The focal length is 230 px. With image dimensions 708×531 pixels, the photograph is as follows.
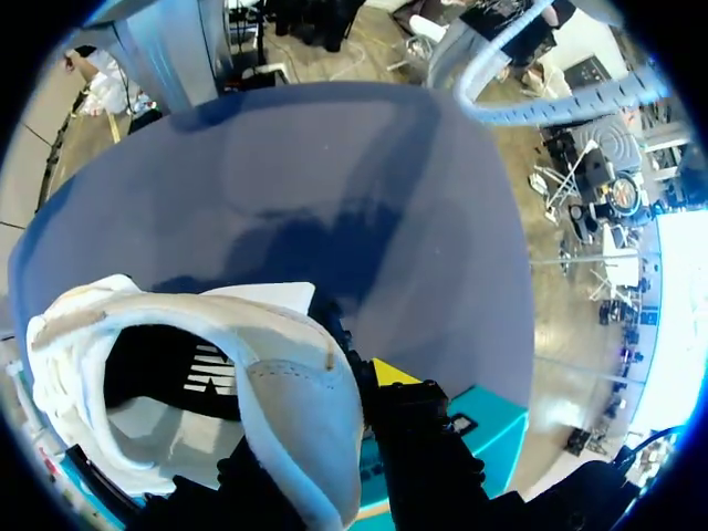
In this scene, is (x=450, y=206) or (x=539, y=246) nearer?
(x=450, y=206)

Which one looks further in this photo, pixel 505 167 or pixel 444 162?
pixel 505 167

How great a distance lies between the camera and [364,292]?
1.089ft

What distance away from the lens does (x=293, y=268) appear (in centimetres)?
30.7

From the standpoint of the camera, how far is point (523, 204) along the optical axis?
5.028ft

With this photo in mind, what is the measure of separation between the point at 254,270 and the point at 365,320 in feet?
0.555

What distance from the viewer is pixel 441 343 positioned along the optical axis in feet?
1.196

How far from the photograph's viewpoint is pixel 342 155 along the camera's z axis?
0.330 metres

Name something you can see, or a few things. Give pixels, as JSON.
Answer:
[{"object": "shoe", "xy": [288, 409]}]

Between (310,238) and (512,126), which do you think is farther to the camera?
(512,126)

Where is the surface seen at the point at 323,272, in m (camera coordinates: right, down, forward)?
(-0.039, 0.003, 0.318)

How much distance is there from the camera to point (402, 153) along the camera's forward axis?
0.357 metres

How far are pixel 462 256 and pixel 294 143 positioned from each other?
0.336 meters

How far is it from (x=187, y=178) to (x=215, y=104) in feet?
0.486

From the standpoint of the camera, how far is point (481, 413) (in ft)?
0.982

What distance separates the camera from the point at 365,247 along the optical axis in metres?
0.334

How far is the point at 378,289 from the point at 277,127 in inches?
11.70

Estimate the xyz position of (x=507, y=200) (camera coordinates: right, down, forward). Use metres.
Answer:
(0.348, -0.156, 0.426)
